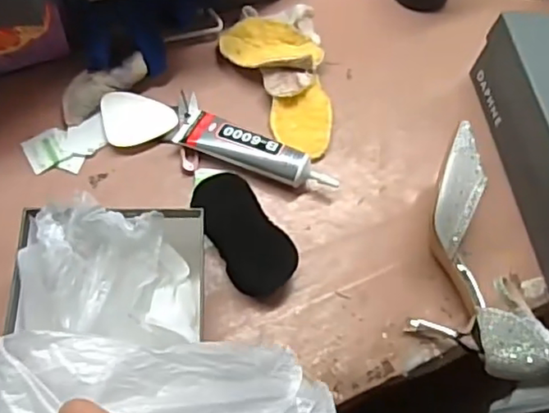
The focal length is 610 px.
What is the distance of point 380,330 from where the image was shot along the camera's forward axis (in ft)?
1.93

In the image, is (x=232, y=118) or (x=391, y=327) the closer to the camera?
(x=391, y=327)

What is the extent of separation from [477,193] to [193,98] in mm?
315

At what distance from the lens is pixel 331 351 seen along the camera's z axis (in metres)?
0.57

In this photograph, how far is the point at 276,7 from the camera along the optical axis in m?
0.77

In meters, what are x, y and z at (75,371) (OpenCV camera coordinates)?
(-0.128, 0.106, 0.385)

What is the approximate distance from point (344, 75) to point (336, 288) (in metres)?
0.26

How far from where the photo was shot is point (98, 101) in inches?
25.76

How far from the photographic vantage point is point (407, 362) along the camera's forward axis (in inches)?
22.73

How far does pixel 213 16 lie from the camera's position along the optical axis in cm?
71.2

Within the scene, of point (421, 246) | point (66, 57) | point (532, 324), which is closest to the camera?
point (532, 324)

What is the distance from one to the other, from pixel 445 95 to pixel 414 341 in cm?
29.8

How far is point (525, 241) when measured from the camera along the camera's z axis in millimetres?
646

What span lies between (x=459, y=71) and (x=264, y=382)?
464 mm

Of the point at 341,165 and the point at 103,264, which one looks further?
the point at 341,165

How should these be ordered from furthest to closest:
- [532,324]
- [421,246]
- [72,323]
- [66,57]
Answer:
[66,57] → [421,246] → [532,324] → [72,323]

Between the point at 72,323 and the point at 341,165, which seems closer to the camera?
the point at 72,323

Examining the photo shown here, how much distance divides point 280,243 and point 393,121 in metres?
0.21

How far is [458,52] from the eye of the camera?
2.481 ft

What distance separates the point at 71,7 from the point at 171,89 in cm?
13.6

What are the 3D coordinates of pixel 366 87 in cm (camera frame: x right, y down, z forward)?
(10.7, -13.9, 71.3)

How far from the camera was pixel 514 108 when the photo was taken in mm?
647

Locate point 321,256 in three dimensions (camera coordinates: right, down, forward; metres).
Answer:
(0.046, 0.050, 0.616)
